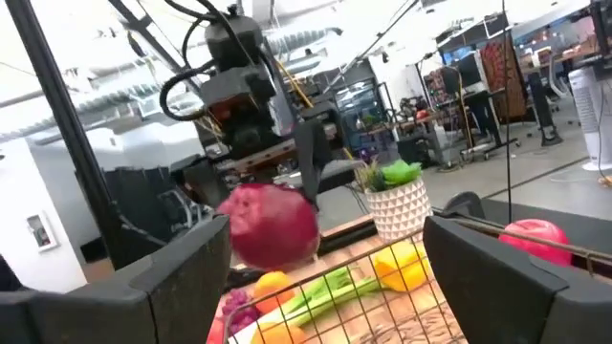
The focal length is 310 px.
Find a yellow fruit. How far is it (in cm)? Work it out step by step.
Pixel: (404, 252)
Endpoints: (394, 243), (409, 290)
Size in pixels = √((409 - 394)² + (290 - 243)²) = 49 px
Actual size ≈ 7.6 cm
Depth = focal length · actual size / size in pixels = 310 · 7.6 / 49 = 48.1 cm
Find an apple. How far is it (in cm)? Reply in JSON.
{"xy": [538, 228], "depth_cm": 41.2}
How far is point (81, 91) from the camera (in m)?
4.389
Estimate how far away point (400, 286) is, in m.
0.485
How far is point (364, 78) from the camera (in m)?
5.598
